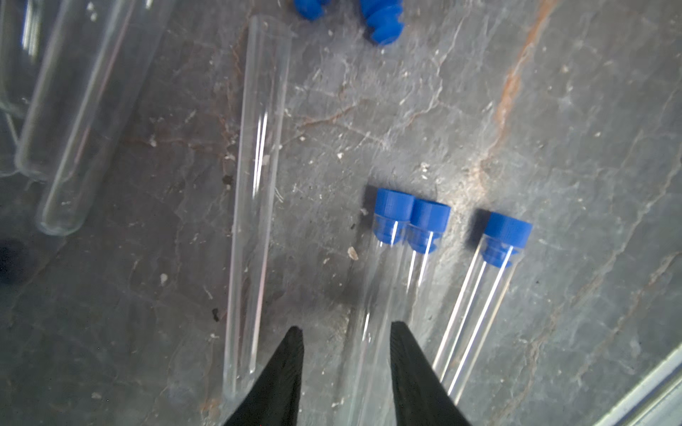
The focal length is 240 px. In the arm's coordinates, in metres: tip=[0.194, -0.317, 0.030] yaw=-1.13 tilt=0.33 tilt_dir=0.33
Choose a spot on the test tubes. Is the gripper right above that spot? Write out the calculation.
Test tubes: at (376, 295)
Spot straight below the gripper: (343, 314)
Offset right in the picture ≈ 0.015 m
Offset up in the picture ≈ 0.009 m
Picture right, in the arm's axes = (cos(yaw), sin(yaw)) = (cos(-1.13), sin(-1.13)) = (0.427, -0.904)
Picture up, in the arm's axes = (-sin(yaw), cos(yaw)) = (0.904, 0.427)
Move = offset right × picture right + offset up × picture up = 0.015 × (0.427, -0.904) + 0.009 × (0.904, 0.427) = (0.015, -0.010) m
New position = tip + move = (0.194, -0.317) + (0.015, -0.010) = (0.209, -0.327) m
Length of the move = √(0.015² + (-0.010)²) = 0.018 m
Lined up (within 0.02 m)? 0.018 < 0.02, so yes
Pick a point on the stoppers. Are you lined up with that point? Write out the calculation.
Stoppers: at (392, 209)
Spot straight below the gripper: (343, 314)
Offset right in the picture ≈ 0.019 m
Offset up in the picture ≈ 0.049 m
Picture right, in the arm's axes = (cos(yaw), sin(yaw)) = (cos(-1.13), sin(-1.13)) = (0.427, -0.904)
Picture up, in the arm's axes = (-sin(yaw), cos(yaw)) = (0.904, 0.427)
Move = offset right × picture right + offset up × picture up = 0.019 × (0.427, -0.904) + 0.049 × (0.904, 0.427) = (0.052, 0.004) m
New position = tip + move = (0.194, -0.317) + (0.052, 0.004) = (0.246, -0.313) m
Length of the move = √(0.052² + 0.004²) = 0.052 m
Lined up (within 0.02 m)? 0.052 ≥ 0.02, so no
